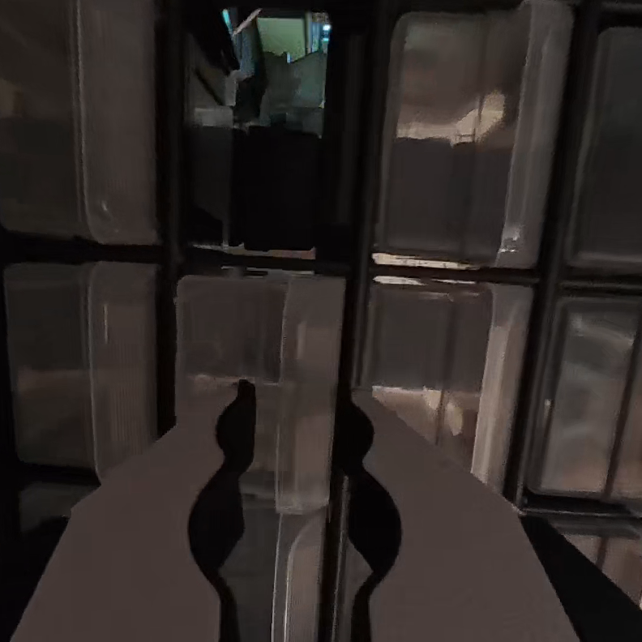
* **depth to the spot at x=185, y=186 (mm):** 164
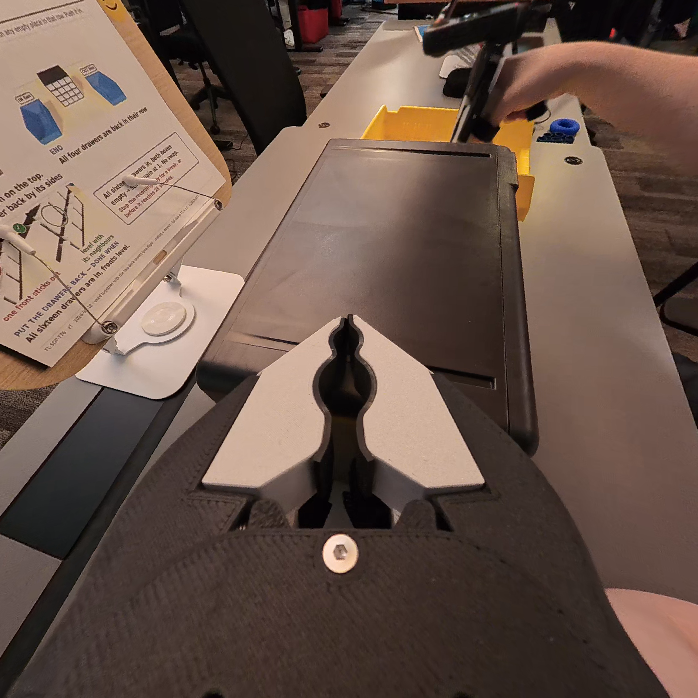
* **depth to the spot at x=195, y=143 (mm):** 349
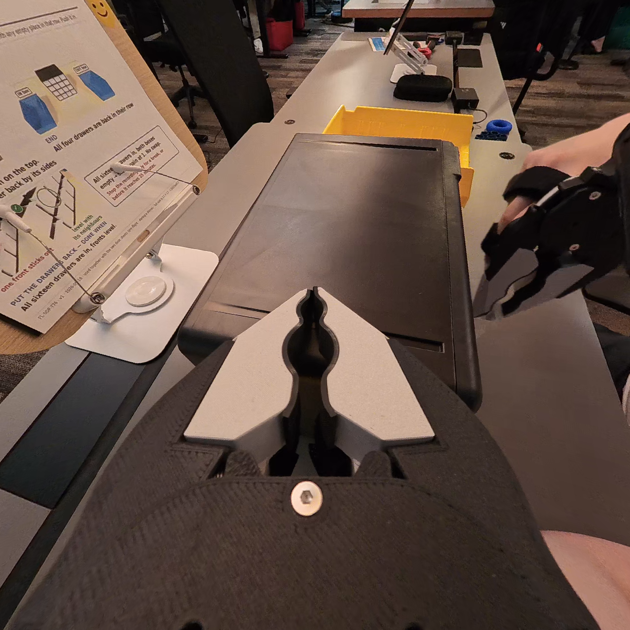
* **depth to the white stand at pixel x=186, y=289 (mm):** 440
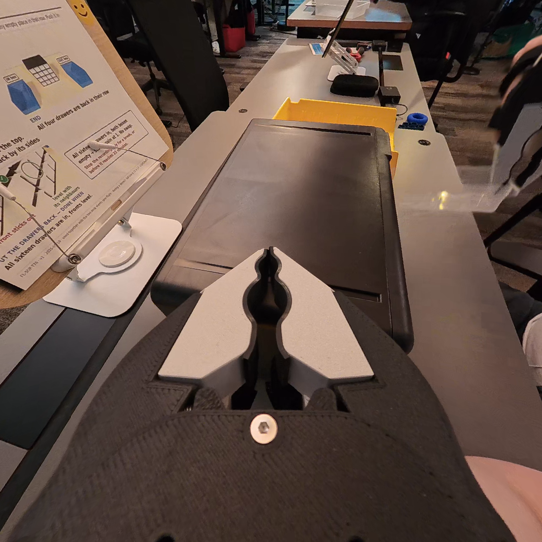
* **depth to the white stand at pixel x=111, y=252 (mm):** 422
